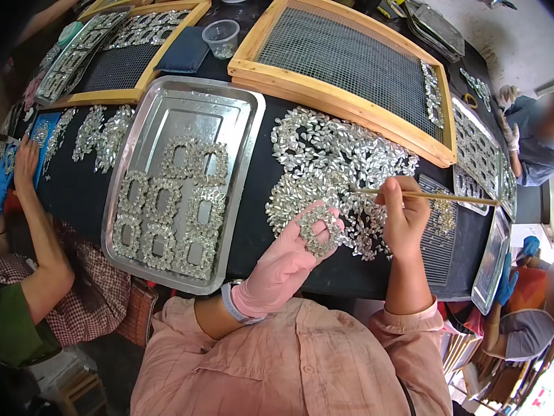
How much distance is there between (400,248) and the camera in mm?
223

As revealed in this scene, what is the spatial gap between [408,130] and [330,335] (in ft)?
1.130

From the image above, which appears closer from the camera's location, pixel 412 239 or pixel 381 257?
pixel 412 239

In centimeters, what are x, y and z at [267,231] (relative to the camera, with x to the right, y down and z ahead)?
(-1.3, 3.1, 28.8)

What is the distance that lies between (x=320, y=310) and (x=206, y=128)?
1.136 feet

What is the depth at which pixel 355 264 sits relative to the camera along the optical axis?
30.3 centimetres

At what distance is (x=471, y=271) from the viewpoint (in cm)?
34.5

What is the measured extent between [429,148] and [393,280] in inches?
9.41

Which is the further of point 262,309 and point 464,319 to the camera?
point 464,319

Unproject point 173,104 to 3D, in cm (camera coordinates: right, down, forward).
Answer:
(-16.2, -16.0, 27.6)

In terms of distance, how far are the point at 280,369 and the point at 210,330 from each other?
123 millimetres

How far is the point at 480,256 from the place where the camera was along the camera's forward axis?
35.4 cm

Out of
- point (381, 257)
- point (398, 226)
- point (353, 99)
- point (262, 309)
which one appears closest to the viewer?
point (398, 226)

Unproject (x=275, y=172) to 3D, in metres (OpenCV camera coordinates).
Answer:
(-0.002, -0.049, 0.294)

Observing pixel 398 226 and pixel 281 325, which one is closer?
pixel 398 226

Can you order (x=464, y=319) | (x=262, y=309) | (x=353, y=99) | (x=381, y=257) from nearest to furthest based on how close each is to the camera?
(x=262, y=309)
(x=353, y=99)
(x=381, y=257)
(x=464, y=319)

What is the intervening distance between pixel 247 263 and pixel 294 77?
0.267 m

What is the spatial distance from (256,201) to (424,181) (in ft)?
1.007

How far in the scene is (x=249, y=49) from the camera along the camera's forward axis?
254 millimetres

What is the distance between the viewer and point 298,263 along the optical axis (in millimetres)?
217

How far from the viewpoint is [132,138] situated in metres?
0.260

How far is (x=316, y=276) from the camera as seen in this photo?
0.295m

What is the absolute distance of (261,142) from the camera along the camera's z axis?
293 millimetres
